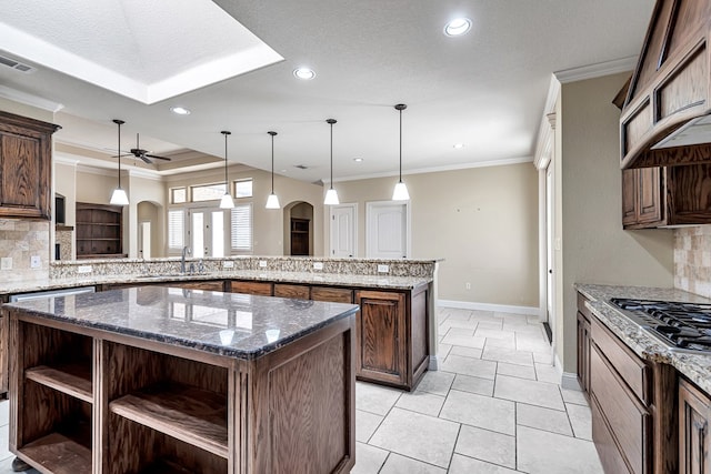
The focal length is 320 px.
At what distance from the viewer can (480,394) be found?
2689 millimetres

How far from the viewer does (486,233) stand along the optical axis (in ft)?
18.6

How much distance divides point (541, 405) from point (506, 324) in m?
2.43

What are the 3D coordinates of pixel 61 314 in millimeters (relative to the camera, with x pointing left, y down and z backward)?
(1381, 365, -1526)

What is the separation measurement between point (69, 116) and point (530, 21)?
247 inches

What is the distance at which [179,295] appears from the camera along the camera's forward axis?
2.09m

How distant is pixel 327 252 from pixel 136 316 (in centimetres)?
579

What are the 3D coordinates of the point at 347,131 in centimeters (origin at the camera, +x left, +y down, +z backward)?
(11, -133, -410)

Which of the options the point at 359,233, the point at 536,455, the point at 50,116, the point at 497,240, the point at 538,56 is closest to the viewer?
the point at 536,455

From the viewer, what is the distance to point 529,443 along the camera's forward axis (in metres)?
2.03

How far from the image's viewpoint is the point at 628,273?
253 cm

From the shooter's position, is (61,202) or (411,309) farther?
(61,202)

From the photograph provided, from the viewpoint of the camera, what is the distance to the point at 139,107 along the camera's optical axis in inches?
129

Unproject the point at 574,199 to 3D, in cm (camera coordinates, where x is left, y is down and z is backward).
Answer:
(-180, -31, -267)

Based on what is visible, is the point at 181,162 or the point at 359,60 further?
the point at 181,162

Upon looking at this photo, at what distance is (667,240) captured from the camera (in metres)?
2.44

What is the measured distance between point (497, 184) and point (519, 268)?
146 centimetres

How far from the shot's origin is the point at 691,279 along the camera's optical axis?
2217 millimetres

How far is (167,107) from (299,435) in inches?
132

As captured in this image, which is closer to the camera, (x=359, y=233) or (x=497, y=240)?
(x=497, y=240)

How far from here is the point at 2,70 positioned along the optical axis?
2611mm

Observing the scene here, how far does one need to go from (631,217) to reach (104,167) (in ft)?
31.5

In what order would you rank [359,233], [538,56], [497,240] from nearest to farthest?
[538,56] → [497,240] → [359,233]
